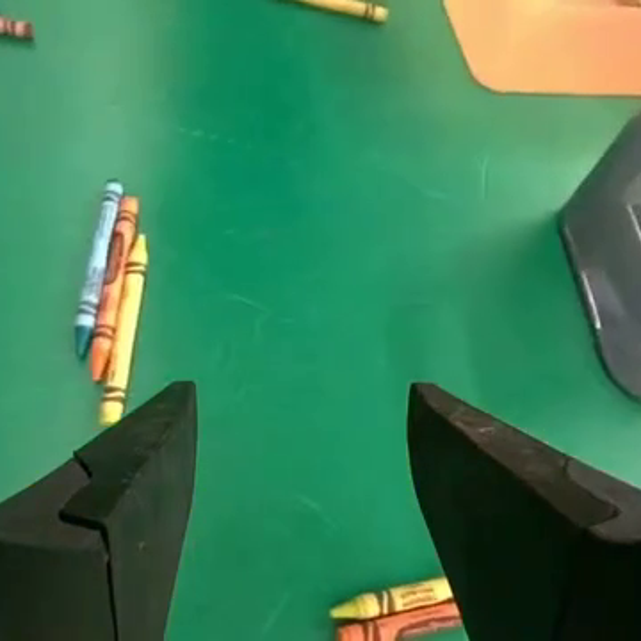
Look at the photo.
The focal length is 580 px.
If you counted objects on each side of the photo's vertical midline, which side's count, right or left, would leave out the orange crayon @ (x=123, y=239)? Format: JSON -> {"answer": "right"}
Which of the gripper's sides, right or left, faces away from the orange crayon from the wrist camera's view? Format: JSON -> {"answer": "right"}
